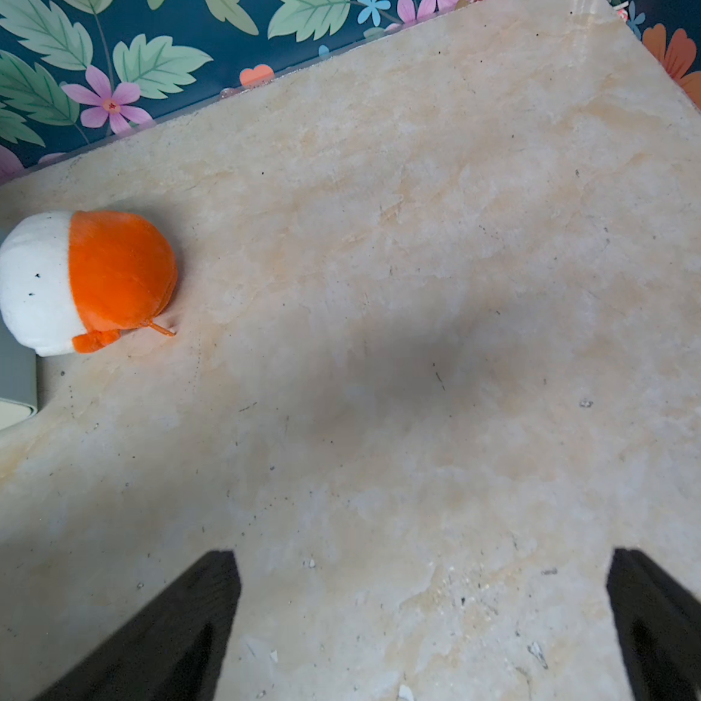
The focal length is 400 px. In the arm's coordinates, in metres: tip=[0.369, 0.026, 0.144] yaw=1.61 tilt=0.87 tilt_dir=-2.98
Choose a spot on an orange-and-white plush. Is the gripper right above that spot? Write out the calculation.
Orange-and-white plush: at (84, 269)
Where the gripper would land: (441, 550)
Offset right in the picture ≈ -0.206 m
Offset up in the picture ≈ 0.143 m
Picture right, in the arm's axes = (cos(yaw), sin(yaw)) = (cos(1.61), sin(1.61)) = (-0.039, 0.999)
Picture up, in the arm's axes = (-sin(yaw), cos(yaw)) = (-0.999, -0.039)
Move = offset right · picture right + offset up · picture up = -0.206 · (-0.039, 0.999) + 0.143 · (-0.999, -0.039) = (-0.135, -0.211) m
New position = tip + move = (0.369, 0.026) + (-0.135, -0.211) = (0.234, -0.185) m
Distance to move = √((-0.135)² + (-0.211)²) = 0.250 m
Lined up (within 0.02 m)? 0.250 ≥ 0.02, so no
